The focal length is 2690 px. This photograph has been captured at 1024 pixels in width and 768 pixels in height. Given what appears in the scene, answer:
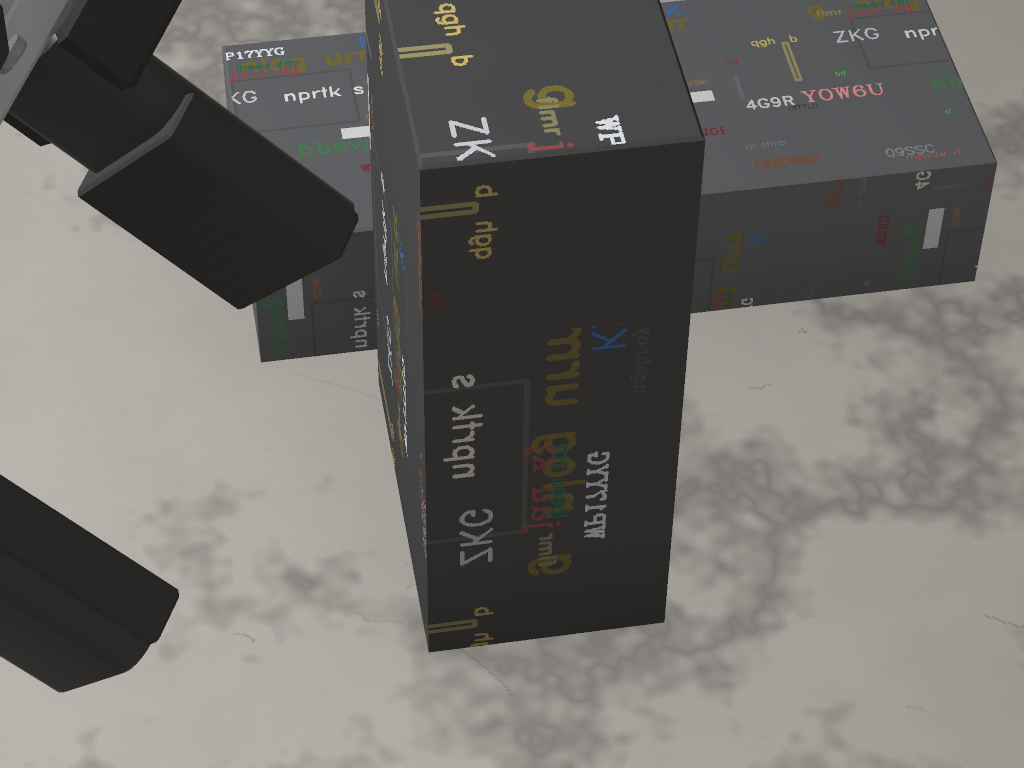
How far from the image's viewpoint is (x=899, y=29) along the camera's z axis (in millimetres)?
776

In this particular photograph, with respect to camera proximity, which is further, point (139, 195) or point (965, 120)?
point (965, 120)

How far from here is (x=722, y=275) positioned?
2.470 feet

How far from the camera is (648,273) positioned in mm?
592

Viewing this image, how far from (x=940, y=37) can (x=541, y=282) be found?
0.763 feet

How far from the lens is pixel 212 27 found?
2.781 ft

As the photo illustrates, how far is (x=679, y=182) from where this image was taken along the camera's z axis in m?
0.574

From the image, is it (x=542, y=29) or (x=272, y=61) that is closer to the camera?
(x=542, y=29)

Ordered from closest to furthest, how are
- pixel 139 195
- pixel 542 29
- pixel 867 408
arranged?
pixel 139 195 < pixel 542 29 < pixel 867 408

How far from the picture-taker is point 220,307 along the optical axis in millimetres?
763

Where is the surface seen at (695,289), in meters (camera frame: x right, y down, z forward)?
(0.052, -0.027, 0.755)

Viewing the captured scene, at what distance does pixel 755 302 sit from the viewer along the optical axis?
76.3cm

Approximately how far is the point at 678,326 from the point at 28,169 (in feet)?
0.891

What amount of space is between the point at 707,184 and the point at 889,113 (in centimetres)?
6.0

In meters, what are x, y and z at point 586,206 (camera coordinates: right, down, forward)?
(0.016, -0.038, 0.574)

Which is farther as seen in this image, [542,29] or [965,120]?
[965,120]

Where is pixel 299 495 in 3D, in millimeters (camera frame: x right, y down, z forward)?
(-57, 30, 715)

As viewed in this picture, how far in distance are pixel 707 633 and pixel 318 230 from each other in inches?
14.20

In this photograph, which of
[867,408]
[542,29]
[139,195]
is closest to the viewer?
[139,195]

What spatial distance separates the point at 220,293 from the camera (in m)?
0.361

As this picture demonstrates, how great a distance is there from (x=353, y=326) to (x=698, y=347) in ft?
0.318

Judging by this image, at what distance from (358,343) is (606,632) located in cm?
11.9

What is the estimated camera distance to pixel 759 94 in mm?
756
